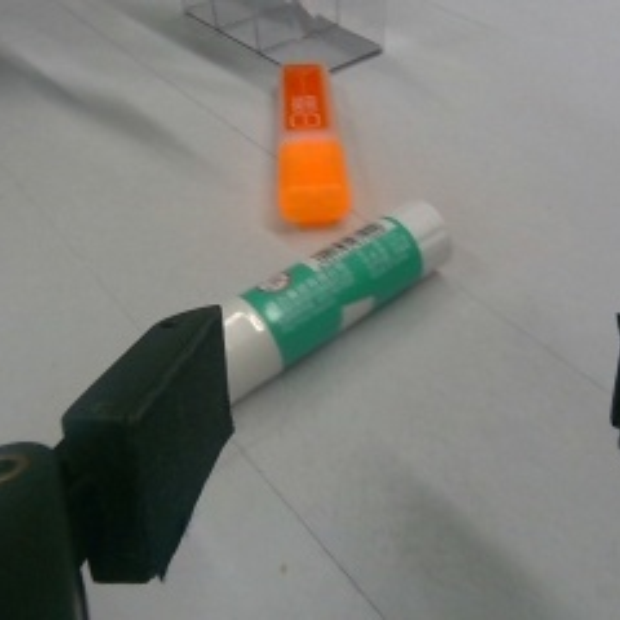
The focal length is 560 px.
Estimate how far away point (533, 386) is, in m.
0.172
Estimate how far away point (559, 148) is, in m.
0.255
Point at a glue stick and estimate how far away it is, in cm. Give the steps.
Position in the image: (285, 316)
Opposite edges: (305, 261), (347, 326)
Apparent size = sqrt((347 - 305)^2 + (326 - 261)^2) = 77 px
Actual size ≈ 2.3 cm
Distance from the camera = focal length * actual size / apparent size = 560 * 2.3 / 77 = 16.7 cm
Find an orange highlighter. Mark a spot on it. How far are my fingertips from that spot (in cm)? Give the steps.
Where the fingertips would meet: pixel (415, 341), depth ≈ 11.2 cm
Orange highlighter: pixel (313, 182), depth ≈ 20.5 cm
Forward = object depth - fingertip depth = 20.5 - 11.2 = 9.3 cm
Right of the fingertips ≈ -3.0 cm
Down from the fingertips ≈ -5.3 cm
Straight-line distance = sqrt(forward^2 + right^2 + down^2) = sqrt(9.3^2 + (-3.0)^2 + (-5.3)^2) = 11.1 cm
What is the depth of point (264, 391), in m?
0.169
